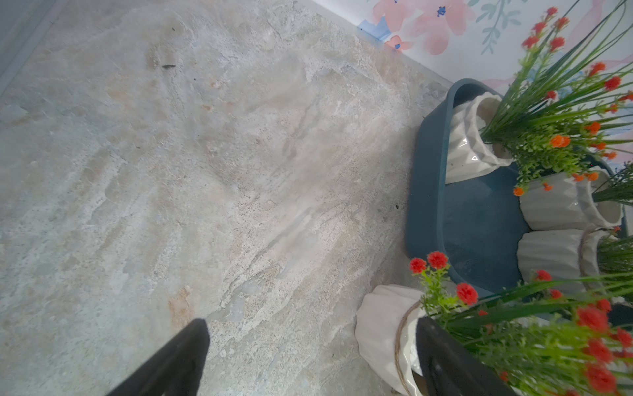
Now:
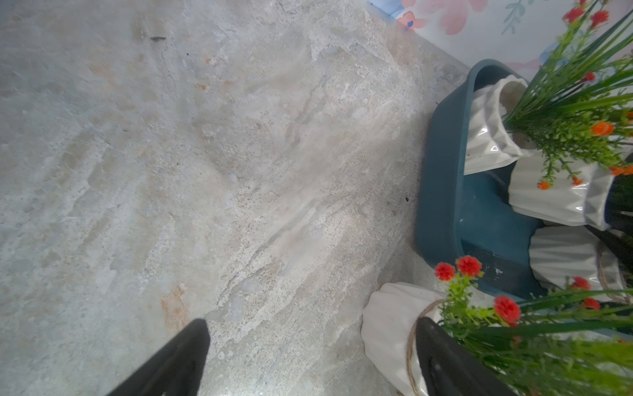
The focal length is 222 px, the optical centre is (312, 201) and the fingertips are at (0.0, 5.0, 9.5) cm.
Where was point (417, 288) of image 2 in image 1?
[406, 289]
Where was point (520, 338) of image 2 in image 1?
[489, 326]
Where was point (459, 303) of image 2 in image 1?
[435, 295]
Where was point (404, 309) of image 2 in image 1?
[393, 308]
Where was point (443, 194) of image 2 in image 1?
[428, 201]
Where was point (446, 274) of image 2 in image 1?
[418, 267]
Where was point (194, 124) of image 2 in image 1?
[199, 141]
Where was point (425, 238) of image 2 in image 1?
[413, 242]
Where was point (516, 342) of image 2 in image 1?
[487, 330]
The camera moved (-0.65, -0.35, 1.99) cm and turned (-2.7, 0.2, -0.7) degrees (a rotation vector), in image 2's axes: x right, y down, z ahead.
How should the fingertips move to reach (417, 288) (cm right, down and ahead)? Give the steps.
Same point in image 1: (406, 289)
Lens distortion: small
Corrected for the turn = (406, 289) rotated by (2.7, -0.2, 0.7) degrees = (402, 278)
Disparity in x = 402 - 417 = -15 px
Pixels from centre = 402 - 312 = 90 px
Depth = (focal length × move right - pixels from centre × move ahead) / disparity = (222 × (-0.65) - 90 × 1.99) / (-15) = (-144.3 - 179.1) / (-15) = -323.4 / (-15) = 21.6 cm
Right of the camera ≈ 10.3 cm
Down from the camera ≈ 7.9 cm
From the fingertips = (right, down, depth) - fingertips = (10.3, 7.9, 21.6) - (0.0, 5.0, 9.5) = (10.3, 2.9, 12.1) cm
If I closed now, would that point be between the fingertips? no
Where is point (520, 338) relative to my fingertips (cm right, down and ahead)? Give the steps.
Same point in image 1: (489, 326)
Lens distortion: small
Corrected for the turn = (489, 326) rotated by (2.7, -0.2, 0.7) degrees = (482, 314)
Disparity in x = 482 - 520 = -38 px
Pixels from centre = 482 - 312 = 170 px
Depth = (focal length × move right - pixels from centre × move ahead) / disparity = (222 × (-0.65) - 170 × 1.99) / (-38) = (-144.3 - 338.3) / (-38) = -482.6 / (-38) = 12.7 cm
Right of the camera ≈ 12.0 cm
Down from the camera ≈ 7.3 cm
From the fingertips = (right, down, depth) - fingertips = (12.0, 7.3, 12.7) - (0.0, 5.0, 9.5) = (12.0, 2.3, 3.2) cm
If I closed now, would that point be between the fingertips? no
